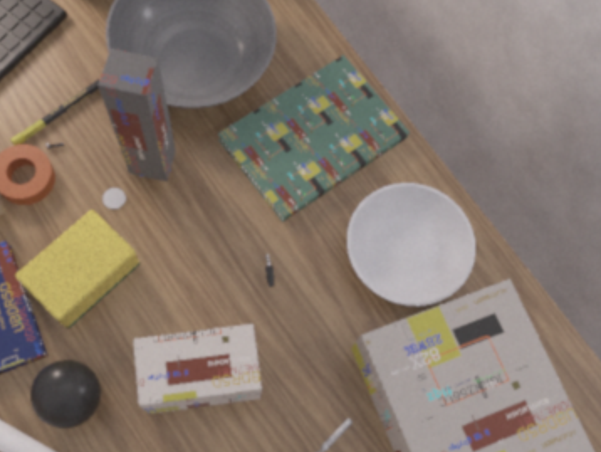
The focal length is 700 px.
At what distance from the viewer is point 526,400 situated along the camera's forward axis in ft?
2.178

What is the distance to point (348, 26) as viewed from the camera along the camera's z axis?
1.521 meters

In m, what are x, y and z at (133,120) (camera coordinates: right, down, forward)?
(-0.158, -0.099, 0.668)

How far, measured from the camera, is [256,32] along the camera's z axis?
83.7 cm

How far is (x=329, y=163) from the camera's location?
795 mm

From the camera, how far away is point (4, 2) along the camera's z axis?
0.834 meters

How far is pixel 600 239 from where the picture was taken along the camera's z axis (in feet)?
3.816

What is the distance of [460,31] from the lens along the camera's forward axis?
47.40 inches

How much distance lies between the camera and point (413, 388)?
65.9 cm

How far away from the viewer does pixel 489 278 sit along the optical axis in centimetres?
77.7
